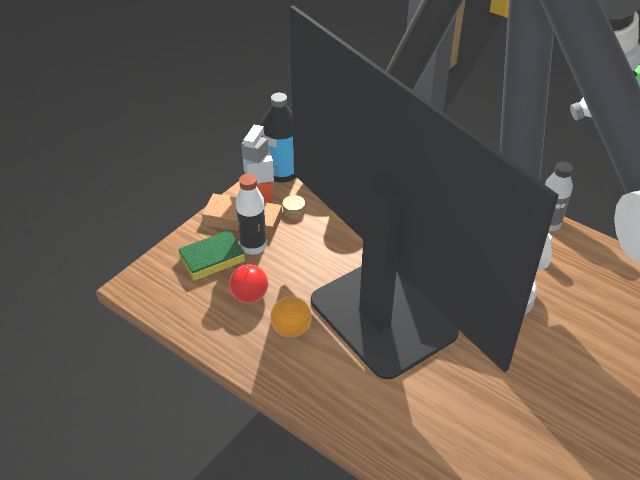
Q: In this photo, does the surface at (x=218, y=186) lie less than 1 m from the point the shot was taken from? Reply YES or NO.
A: NO.
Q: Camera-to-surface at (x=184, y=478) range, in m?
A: 1.89
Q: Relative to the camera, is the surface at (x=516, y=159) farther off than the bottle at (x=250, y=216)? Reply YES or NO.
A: NO.
